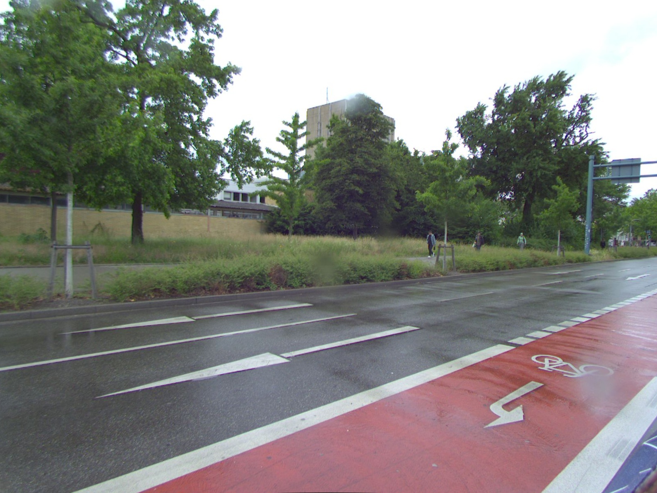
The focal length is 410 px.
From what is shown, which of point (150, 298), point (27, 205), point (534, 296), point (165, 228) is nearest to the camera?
point (150, 298)

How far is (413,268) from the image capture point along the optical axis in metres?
14.9

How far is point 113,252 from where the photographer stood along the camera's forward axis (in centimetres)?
1480

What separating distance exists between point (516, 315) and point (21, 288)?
9519 millimetres

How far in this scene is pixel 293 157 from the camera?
24654 millimetres

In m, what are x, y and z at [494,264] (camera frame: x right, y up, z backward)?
(7.83, -0.83, -19.28)

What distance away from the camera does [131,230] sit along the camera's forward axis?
66.9ft

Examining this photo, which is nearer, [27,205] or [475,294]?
[475,294]

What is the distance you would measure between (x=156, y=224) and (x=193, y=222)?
284 centimetres

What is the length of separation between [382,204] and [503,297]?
1864 cm

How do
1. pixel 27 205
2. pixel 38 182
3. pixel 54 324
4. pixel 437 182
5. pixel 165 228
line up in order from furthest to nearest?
pixel 165 228 > pixel 27 205 > pixel 437 182 > pixel 38 182 > pixel 54 324

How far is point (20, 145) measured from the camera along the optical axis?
719 cm

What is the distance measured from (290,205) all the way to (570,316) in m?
18.9

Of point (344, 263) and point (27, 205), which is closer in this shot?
point (344, 263)

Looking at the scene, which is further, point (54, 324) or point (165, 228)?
point (165, 228)

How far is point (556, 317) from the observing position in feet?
26.6

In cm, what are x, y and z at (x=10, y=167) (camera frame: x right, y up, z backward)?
(-1126, 268, -1442)

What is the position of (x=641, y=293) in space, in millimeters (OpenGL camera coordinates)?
(9672, -1389, -12611)

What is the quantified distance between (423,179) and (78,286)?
33.8 metres

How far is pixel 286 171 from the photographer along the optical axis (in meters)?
24.2

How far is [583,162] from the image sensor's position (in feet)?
135

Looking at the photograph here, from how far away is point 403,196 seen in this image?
3850cm

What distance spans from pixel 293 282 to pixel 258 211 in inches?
988
